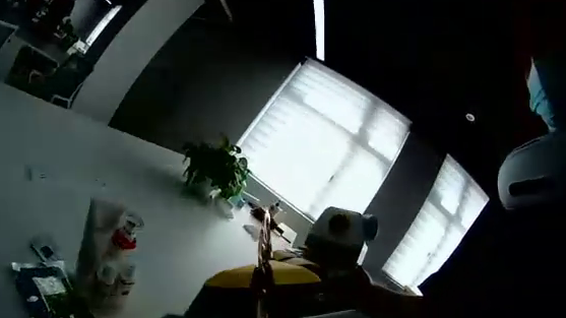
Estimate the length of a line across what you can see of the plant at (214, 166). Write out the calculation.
Physical span ≈ 28.8 cm
Opposite edges: (211, 147), (221, 197)
Span in pixels = sqrt((221 - 211)^2 + (197 - 147)^2) = 51 px
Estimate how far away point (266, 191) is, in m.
2.52
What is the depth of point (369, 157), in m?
2.35
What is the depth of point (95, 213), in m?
0.23
